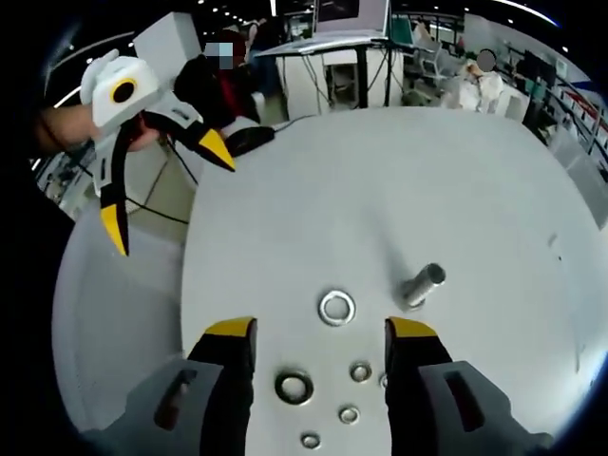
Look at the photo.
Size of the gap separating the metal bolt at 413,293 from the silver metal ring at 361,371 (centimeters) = 6.0
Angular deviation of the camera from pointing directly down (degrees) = 35
